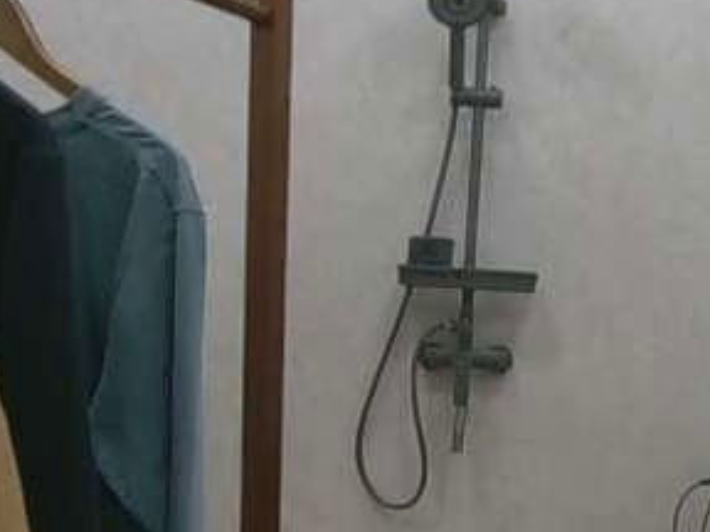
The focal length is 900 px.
What is the true 3D distance from the point at x=151, y=109 to the garment at pixel x=146, y=341? [feet] Digits only. Answer: 3.9
I'd like the distance from the camera to the garment at pixel x=146, y=341. [feet] Digits only. Answer: 2.5
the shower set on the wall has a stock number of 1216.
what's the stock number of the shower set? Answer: 1216
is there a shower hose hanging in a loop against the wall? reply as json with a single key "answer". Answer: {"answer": "yes"}
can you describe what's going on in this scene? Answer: some clothes, including a blue one on a wooden hanger, hang on the left next to a brown upright post. to the right, a dark shower set with a handheld head, a small shelf and a looping hose is mounted on a plain pale wall.
How much more depth does the point at x=151, y=109 have than the point at x=102, y=245? [feet] Digits only. Answer: 3.5
10 feet — is the point at x=422, y=410 closer than that to the camera? Answer yes or no. Answer: Yes.
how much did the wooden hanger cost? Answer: can't tell from the photo
